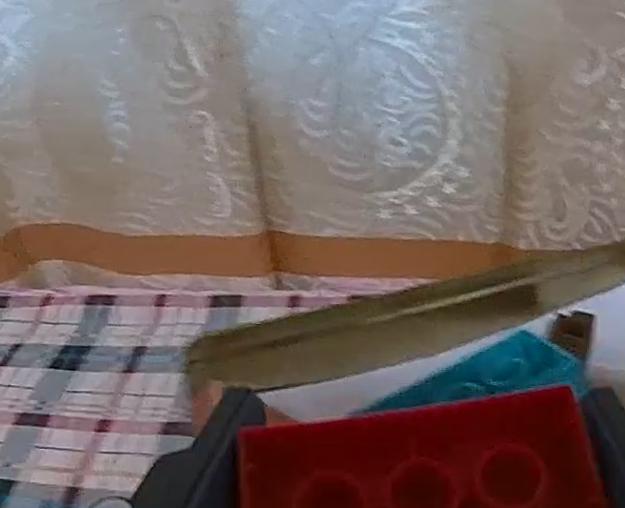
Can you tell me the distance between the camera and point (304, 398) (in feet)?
0.88

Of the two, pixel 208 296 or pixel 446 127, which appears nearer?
pixel 446 127

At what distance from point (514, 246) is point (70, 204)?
1.002 feet

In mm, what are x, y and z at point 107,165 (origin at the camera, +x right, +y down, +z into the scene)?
(-135, -56, 360)

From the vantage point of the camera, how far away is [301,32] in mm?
315

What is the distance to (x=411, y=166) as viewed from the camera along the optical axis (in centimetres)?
34.3

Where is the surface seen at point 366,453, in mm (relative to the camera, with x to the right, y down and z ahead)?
(9, 35, 97)

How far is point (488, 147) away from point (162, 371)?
0.23 metres

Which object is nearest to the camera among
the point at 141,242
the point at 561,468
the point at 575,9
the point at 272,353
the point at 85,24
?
the point at 561,468

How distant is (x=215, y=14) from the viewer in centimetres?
30.2

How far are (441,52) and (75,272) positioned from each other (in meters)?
0.29

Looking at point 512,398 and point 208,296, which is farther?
point 208,296

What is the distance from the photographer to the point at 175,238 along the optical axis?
1.235 feet

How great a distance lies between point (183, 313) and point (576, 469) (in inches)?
11.44

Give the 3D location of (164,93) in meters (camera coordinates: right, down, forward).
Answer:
(-0.089, -0.092, 0.325)

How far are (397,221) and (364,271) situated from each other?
4.2 centimetres

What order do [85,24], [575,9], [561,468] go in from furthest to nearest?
[85,24] > [575,9] > [561,468]

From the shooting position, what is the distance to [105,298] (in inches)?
14.40

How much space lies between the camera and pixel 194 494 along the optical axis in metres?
0.09

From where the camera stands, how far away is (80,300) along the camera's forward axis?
36.4 centimetres

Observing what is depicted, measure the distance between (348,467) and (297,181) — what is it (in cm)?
27.9

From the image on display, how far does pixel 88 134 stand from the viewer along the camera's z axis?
0.35 m

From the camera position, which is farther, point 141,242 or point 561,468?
point 141,242
